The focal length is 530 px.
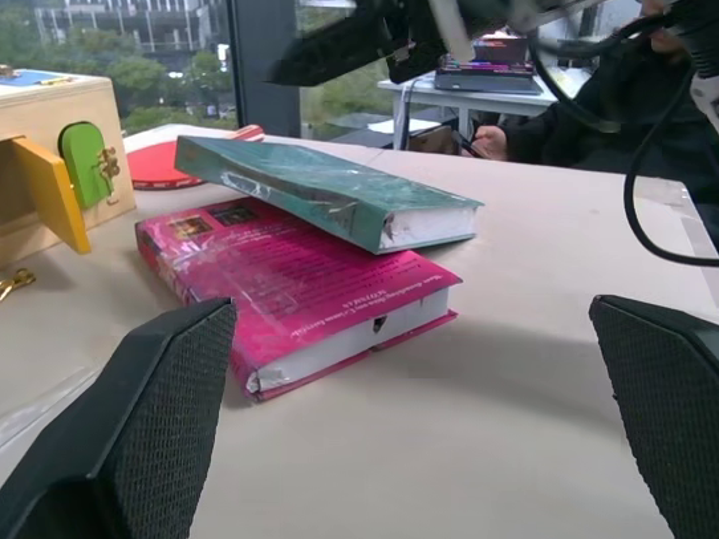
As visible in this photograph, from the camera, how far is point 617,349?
0.304 feet

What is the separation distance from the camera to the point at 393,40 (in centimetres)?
27.8

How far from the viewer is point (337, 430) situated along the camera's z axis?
26.7 centimetres

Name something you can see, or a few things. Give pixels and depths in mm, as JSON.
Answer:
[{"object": "magenta-pink book", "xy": [301, 284], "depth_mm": 346}, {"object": "teal-green book", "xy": [326, 194], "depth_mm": 387}]

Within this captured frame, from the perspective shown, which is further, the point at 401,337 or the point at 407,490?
the point at 401,337

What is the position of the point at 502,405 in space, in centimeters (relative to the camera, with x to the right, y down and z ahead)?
(7.8, 7.4, 28.3)

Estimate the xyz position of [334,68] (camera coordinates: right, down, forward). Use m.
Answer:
(-0.014, -0.114, 0.297)

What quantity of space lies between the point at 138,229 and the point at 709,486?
0.429 metres

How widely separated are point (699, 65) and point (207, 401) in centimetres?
30.6

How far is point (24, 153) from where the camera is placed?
0.388 metres

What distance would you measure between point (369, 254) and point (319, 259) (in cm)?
3.8

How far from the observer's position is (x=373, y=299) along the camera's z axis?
33.1 cm

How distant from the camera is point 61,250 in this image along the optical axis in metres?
0.437

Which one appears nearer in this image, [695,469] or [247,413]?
[695,469]

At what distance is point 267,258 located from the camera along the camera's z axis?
1.248ft

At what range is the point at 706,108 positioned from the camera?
0.927 feet

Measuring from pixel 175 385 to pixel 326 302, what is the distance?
0.253 meters

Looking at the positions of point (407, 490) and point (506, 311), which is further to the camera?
point (506, 311)
